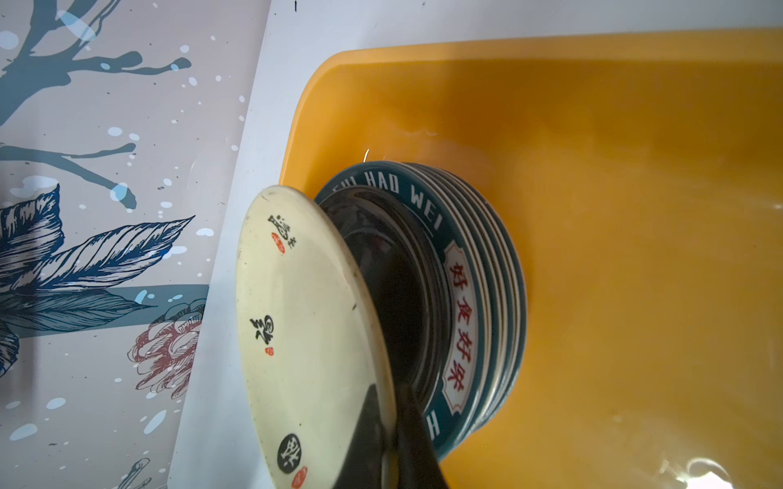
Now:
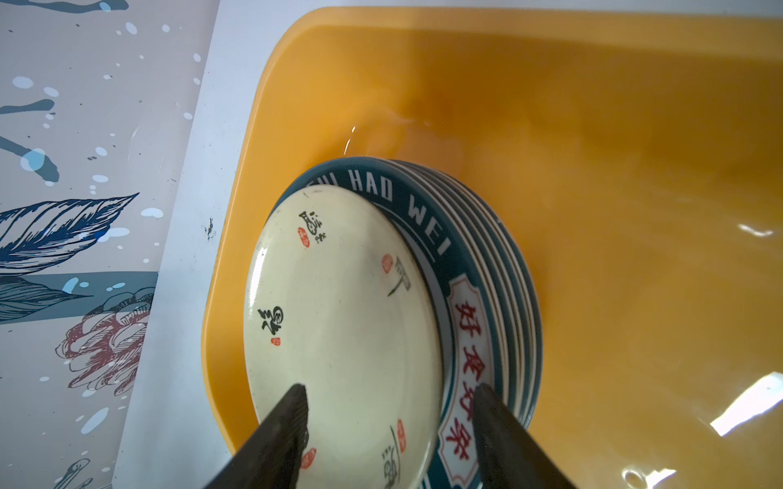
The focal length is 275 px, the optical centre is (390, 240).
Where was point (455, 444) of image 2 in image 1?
[454, 381]
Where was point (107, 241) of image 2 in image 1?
[170, 258]
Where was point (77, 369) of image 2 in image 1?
[143, 373]
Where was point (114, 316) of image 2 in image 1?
[173, 324]
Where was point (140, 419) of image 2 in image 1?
[192, 420]
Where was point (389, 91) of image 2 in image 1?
[396, 109]
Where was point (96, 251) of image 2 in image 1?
[161, 267]
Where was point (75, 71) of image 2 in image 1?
[152, 119]
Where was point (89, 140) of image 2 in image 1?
[159, 173]
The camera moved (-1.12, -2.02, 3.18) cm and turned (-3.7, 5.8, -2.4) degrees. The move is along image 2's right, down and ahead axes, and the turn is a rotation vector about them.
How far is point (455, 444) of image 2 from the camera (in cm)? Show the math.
Same point in image 1: (454, 381)
Lens distortion: small, but non-square pixels can throw off triangulation
Depth by eye: about 11.2 cm
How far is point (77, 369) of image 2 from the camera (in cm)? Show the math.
Same point in image 1: (143, 373)
Lens distortion: small, but non-square pixels can throw off triangulation
Depth by eye: about 50.5 cm
